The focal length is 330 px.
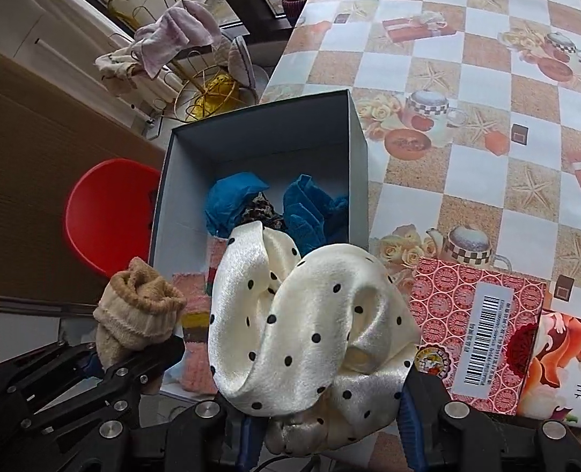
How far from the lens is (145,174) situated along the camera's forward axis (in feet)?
2.545

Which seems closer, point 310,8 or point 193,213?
point 193,213

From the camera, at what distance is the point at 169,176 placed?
0.345 meters

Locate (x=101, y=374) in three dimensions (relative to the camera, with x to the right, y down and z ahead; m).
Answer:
(-0.116, 0.079, 0.163)

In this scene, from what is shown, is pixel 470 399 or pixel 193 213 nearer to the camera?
pixel 470 399

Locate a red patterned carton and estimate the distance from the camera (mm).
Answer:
(477,324), 149 mm

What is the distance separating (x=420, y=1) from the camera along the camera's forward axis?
38.0 cm

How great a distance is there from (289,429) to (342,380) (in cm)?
2.2

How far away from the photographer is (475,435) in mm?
58

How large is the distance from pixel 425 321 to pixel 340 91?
21.4cm

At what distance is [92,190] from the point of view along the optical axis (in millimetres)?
661

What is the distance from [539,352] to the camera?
0.192 metres

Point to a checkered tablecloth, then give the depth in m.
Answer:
(516, 55), 0.311 m

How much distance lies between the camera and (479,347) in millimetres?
146

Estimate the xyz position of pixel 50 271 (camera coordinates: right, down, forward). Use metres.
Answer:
(-0.688, 0.081, 0.758)

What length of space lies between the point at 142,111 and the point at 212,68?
420 mm

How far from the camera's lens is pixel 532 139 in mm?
286

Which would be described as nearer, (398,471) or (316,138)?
(398,471)

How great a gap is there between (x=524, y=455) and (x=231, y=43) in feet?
4.007
